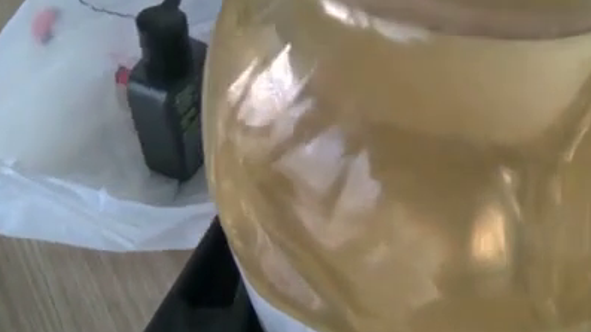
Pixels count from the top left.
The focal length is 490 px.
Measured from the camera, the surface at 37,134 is 15 inches away.
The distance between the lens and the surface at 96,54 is 16 inches.
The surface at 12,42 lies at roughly 14 inches from the camera.
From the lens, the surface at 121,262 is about 14 inches away.
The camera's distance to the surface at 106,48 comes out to 16 inches.
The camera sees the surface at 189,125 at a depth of 15 inches.
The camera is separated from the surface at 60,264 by 14 inches.
